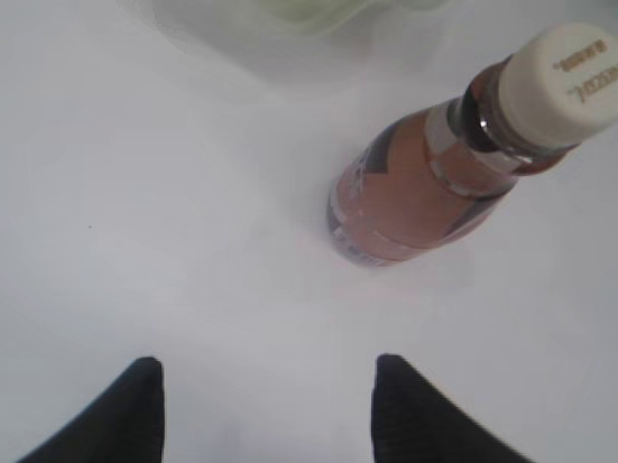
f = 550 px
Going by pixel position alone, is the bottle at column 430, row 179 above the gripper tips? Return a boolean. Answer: True.
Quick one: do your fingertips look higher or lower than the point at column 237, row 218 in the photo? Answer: Lower.
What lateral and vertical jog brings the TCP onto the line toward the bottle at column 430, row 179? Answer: Right: 5.8 cm and up: 2.6 cm.
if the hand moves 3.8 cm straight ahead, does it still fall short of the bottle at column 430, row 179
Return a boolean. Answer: True
